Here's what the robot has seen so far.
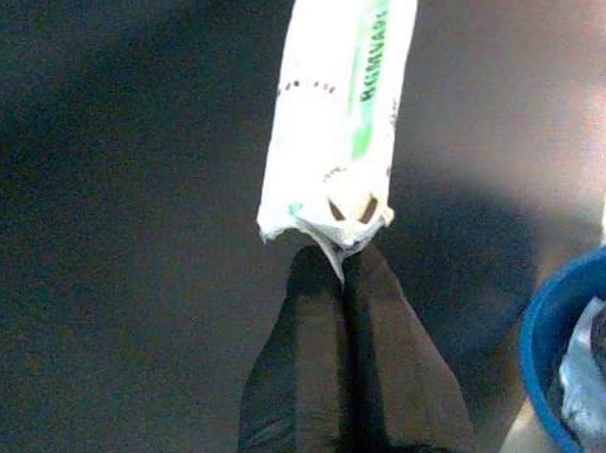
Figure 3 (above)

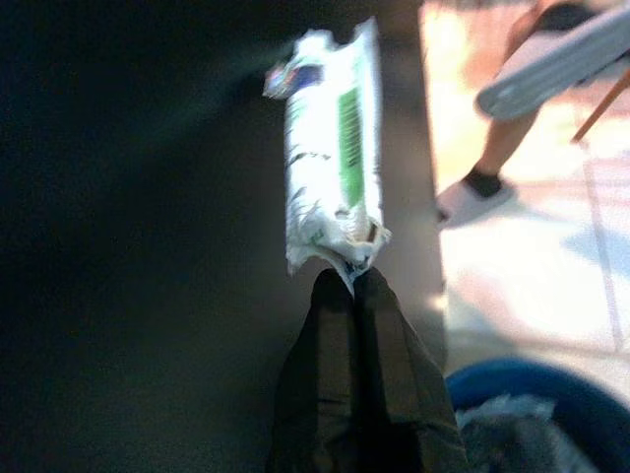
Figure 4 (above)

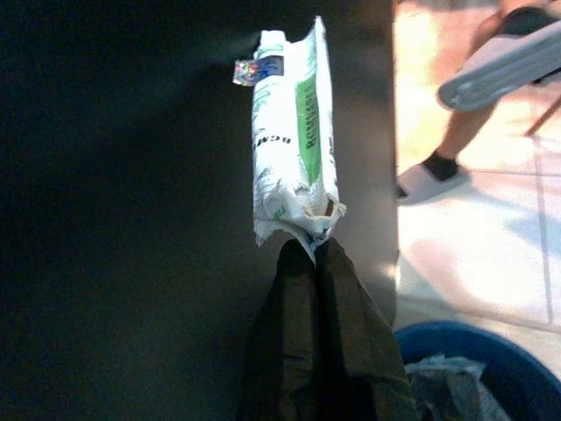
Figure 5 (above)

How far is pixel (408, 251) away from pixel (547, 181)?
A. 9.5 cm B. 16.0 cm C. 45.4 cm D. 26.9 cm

C. 45.4 cm

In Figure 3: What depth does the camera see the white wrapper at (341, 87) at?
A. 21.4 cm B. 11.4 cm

B. 11.4 cm

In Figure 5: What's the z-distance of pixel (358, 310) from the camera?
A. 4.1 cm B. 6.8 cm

B. 6.8 cm

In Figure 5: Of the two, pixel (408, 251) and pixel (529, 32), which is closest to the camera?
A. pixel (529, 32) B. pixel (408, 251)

A. pixel (529, 32)

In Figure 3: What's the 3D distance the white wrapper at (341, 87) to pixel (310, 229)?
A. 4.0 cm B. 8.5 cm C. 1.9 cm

A. 4.0 cm

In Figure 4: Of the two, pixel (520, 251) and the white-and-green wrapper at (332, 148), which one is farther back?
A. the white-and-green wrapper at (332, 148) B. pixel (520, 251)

B. pixel (520, 251)

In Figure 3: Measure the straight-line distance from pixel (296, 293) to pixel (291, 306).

0.3 cm

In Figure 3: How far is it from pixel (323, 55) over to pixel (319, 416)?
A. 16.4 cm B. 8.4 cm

B. 8.4 cm

